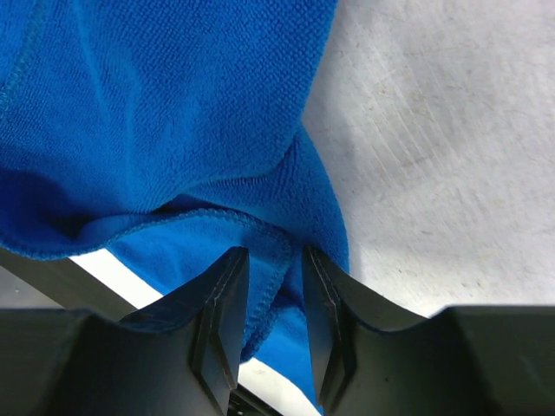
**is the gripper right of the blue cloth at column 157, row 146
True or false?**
true

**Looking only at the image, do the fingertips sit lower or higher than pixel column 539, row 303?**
higher

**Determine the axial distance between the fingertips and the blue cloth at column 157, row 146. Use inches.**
0.7 inches

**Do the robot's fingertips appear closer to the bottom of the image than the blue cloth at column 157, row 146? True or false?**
true

